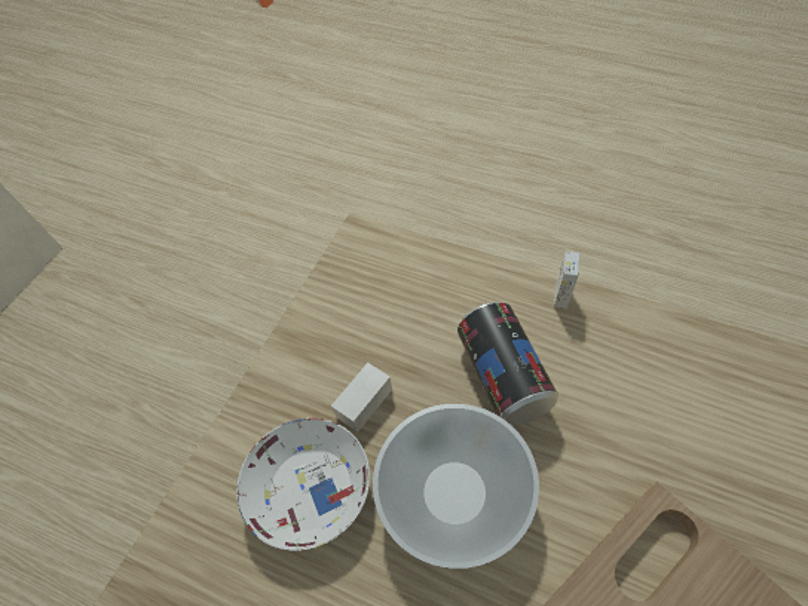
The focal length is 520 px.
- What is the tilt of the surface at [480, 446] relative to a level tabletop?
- 46°.
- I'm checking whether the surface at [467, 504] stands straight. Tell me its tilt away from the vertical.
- 90°.
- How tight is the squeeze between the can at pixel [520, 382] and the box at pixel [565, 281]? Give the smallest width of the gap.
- 6.2 centimetres.
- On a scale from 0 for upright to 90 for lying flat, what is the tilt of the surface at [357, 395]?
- 90°.
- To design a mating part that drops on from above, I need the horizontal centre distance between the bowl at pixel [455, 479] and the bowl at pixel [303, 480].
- 14.6 centimetres.
